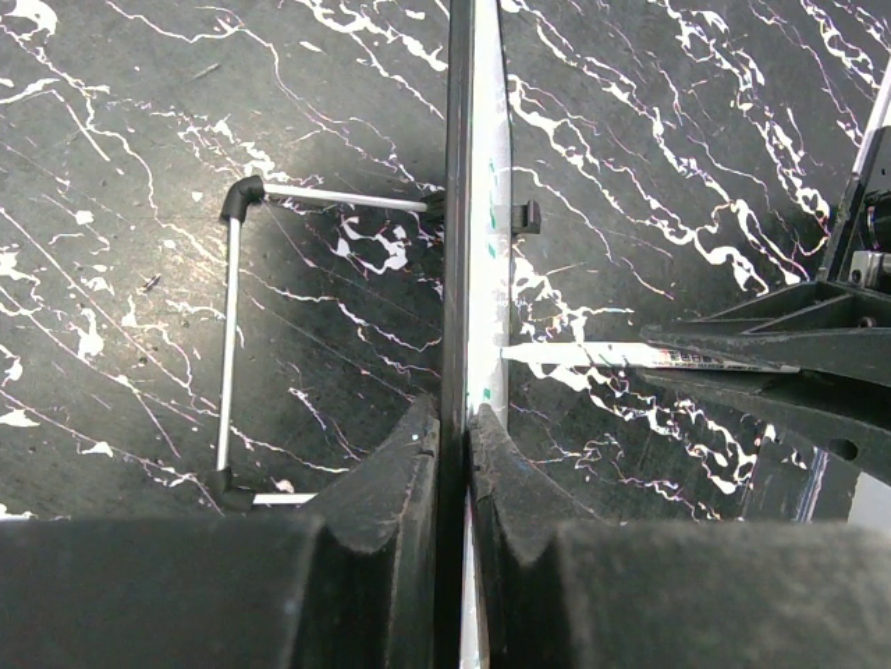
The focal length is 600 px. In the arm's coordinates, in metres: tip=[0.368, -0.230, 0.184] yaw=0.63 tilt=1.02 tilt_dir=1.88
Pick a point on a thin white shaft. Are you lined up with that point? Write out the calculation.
Thin white shaft: pixel (283, 191)
Spot straight below the gripper: (300, 395)
Error right in the picture: about -0.010 m
Error up in the picture: about 0.103 m
Picture right, in the arm's axes = (cos(yaw), sin(yaw)) = (cos(0.63), sin(0.63)) = (0.808, 0.589)
Picture up, in the arm's axes = (-sin(yaw), cos(yaw)) = (-0.589, 0.808)
Move = error right * picture right + error up * picture up = -0.010 * (0.808, 0.589) + 0.103 * (-0.589, 0.808) = (-0.069, 0.077) m
New position = tip + move = (0.368, -0.230) + (-0.069, 0.077) = (0.299, -0.153) m
Length of the move = sqrt((-0.069)^2 + 0.077^2) = 0.103 m
Lined up (within 0.02 m)? 0.103 >= 0.02, so no
